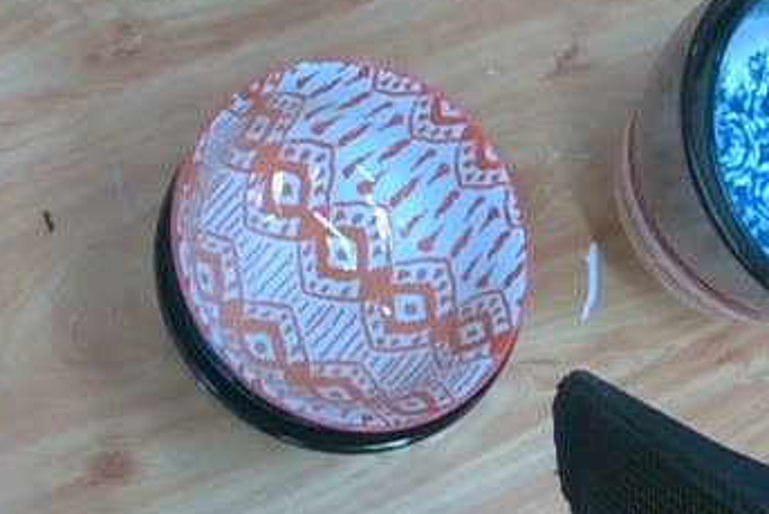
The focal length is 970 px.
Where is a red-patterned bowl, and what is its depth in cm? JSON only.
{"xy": [344, 203], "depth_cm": 34.4}
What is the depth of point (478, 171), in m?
0.322
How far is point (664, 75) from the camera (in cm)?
32.5
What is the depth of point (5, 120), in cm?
38.0
